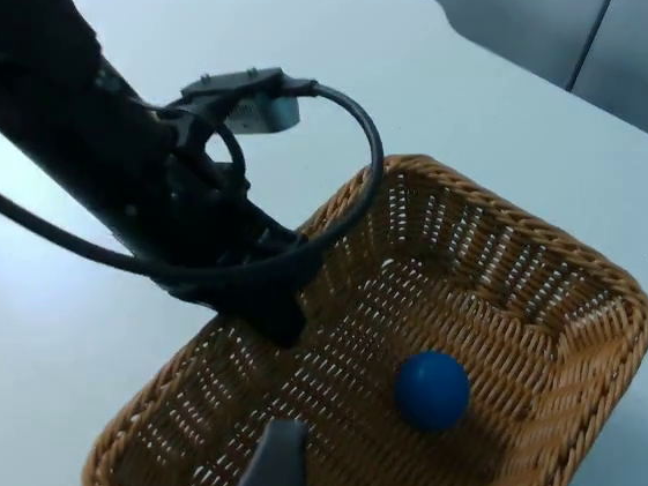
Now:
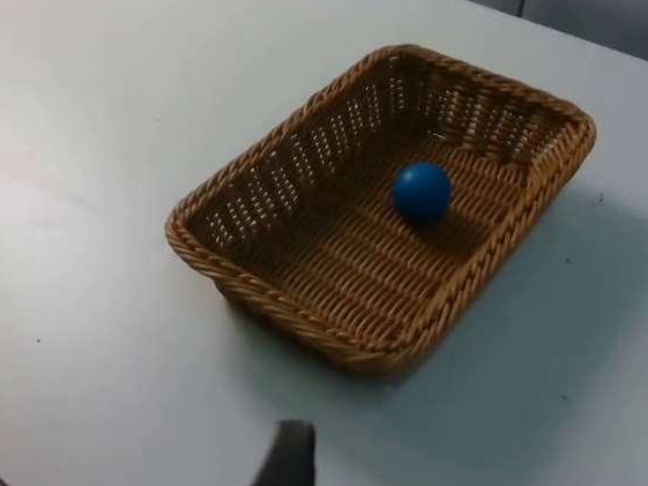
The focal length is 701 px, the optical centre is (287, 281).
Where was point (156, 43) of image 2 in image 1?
hidden
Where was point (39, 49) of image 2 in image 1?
hidden
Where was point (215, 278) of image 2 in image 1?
out of view
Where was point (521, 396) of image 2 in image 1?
out of view
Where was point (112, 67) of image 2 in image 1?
hidden
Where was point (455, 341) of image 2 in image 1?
out of view
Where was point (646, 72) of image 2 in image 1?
out of view
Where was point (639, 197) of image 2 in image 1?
out of view
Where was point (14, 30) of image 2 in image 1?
out of view
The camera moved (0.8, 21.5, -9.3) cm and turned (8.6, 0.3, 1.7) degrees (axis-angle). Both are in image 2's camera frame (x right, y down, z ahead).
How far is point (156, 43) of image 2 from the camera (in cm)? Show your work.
Same point in image 1: hidden, so can't triangulate
Depth by eye ≈ 74.3 cm
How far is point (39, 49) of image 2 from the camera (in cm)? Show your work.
Same point in image 1: hidden, so can't triangulate
Depth by eye ≈ 74.0 cm
